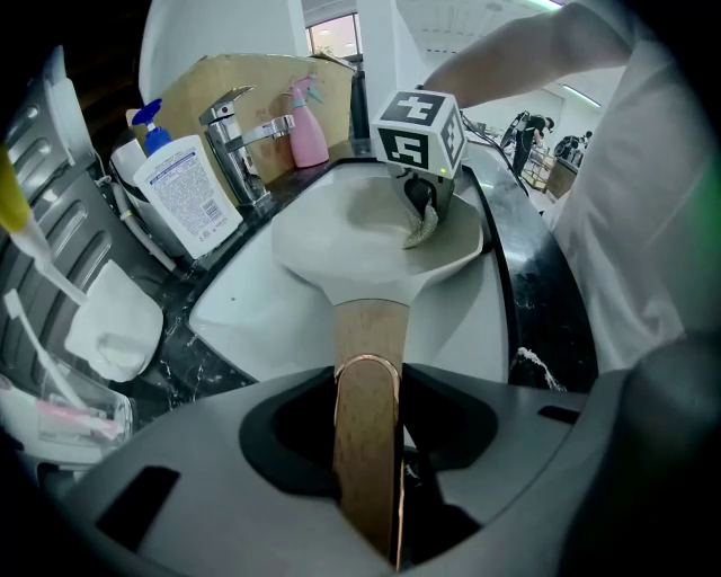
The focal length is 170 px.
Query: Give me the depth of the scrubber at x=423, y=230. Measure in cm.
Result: 26.1 centimetres.
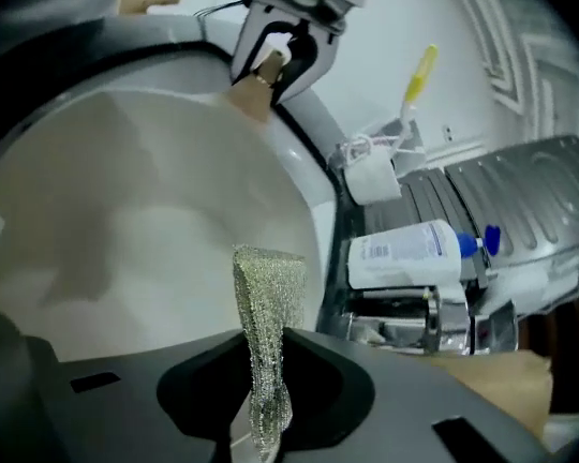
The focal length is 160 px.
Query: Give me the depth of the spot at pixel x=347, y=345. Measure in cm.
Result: 6.9 centimetres.
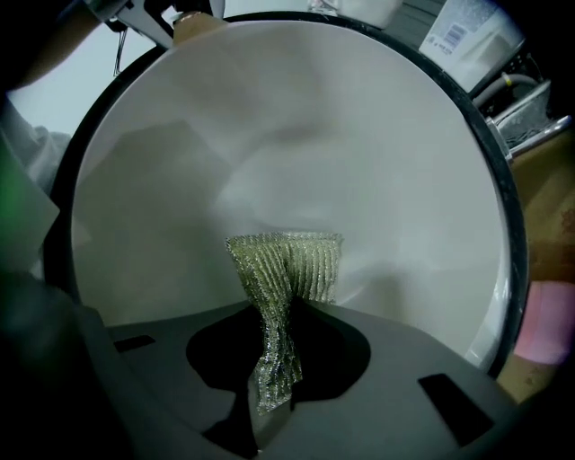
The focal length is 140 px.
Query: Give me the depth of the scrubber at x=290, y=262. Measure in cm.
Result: 10.4 centimetres.
